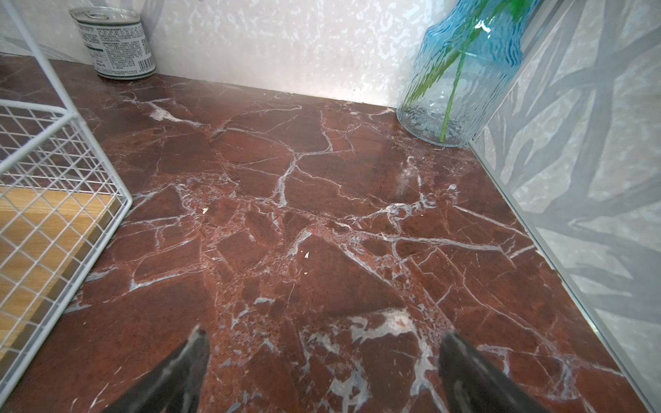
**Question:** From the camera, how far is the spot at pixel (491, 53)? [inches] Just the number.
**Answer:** 10.7

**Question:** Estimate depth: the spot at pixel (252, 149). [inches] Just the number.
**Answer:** 11.0

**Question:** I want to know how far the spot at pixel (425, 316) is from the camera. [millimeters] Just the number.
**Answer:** 185

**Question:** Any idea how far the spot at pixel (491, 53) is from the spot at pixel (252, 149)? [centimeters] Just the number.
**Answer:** 30.1

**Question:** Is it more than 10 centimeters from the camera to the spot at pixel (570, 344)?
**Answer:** yep

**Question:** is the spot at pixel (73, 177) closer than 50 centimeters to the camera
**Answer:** yep

